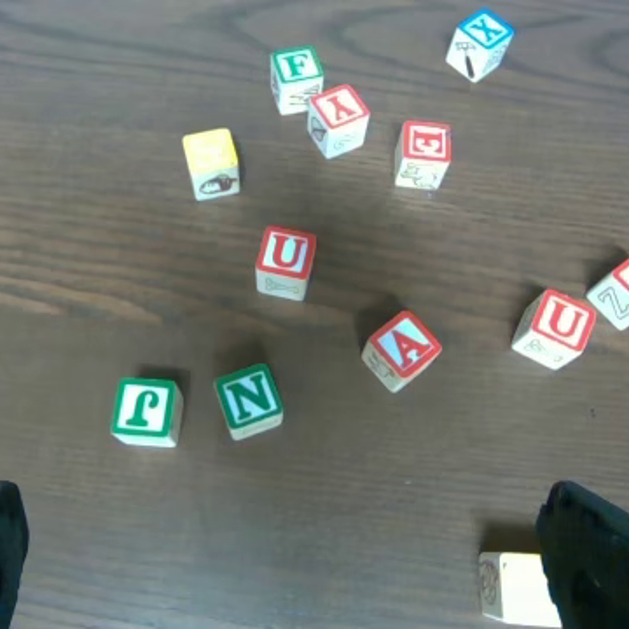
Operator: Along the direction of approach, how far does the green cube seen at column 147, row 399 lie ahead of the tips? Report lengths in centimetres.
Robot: Looks like 17.3 cm.
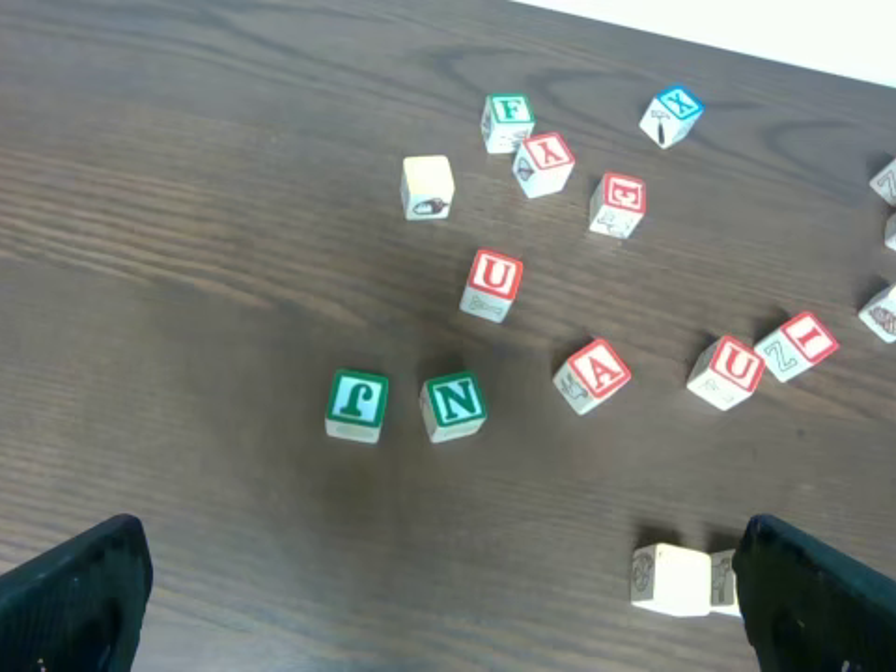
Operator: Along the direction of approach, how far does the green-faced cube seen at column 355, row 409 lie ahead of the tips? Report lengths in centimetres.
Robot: Looks like 20.6 cm.
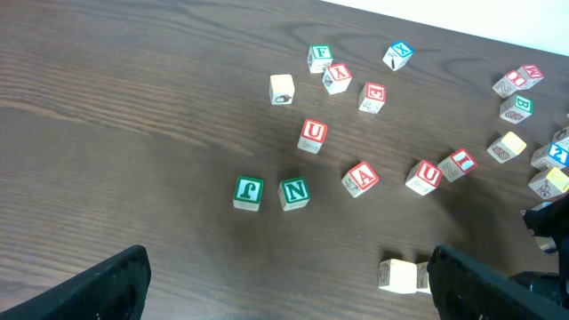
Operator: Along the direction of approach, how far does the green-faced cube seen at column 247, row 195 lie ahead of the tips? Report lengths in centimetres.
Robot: Looks like 20.5 cm.
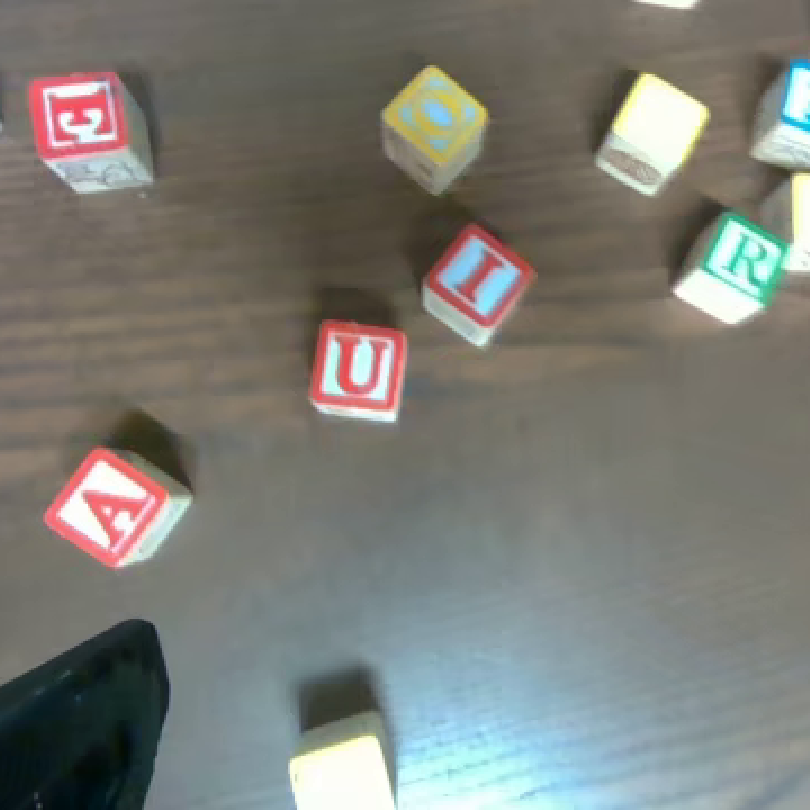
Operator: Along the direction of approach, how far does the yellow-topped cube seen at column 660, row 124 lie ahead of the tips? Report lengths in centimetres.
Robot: Looks like 23.2 cm.
